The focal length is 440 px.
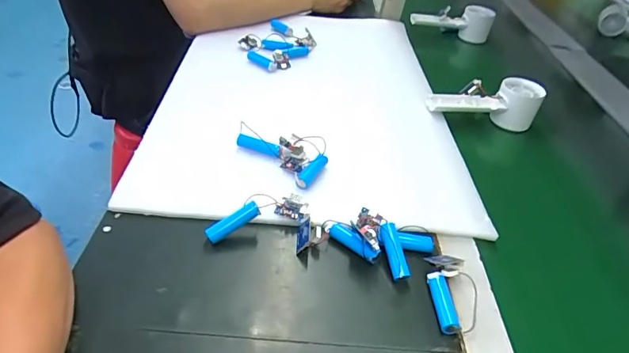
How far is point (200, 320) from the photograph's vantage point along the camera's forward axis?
0.328m

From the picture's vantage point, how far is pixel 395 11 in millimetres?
927

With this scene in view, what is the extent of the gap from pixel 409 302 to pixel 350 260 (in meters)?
0.065

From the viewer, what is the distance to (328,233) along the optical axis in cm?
40.9

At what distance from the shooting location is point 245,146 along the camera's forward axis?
0.483m

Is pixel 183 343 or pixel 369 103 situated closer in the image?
pixel 183 343

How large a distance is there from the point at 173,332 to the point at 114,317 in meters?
0.045

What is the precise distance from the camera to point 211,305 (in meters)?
0.339

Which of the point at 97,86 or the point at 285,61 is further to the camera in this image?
the point at 97,86

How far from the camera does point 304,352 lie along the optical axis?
1.045 ft

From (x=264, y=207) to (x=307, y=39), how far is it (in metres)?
0.406

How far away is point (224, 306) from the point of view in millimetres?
339

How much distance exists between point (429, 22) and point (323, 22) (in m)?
0.217

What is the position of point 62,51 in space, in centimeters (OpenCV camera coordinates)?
(-117.3, -58.0, 206.2)

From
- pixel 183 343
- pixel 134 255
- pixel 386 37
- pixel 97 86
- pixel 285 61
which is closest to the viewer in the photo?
pixel 183 343

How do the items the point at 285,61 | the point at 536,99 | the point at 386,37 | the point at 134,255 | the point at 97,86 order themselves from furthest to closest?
the point at 97,86, the point at 386,37, the point at 285,61, the point at 536,99, the point at 134,255

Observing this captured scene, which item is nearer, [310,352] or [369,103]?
[310,352]

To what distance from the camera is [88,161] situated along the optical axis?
1.837 meters

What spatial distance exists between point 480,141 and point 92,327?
0.541 meters

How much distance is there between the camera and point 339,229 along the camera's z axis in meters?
0.396

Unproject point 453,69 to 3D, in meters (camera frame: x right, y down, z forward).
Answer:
(0.315, -0.243, 1.005)

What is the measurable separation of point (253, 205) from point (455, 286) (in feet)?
0.620

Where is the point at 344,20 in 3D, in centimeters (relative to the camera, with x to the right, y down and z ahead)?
(5.8, -29.8, 84.5)
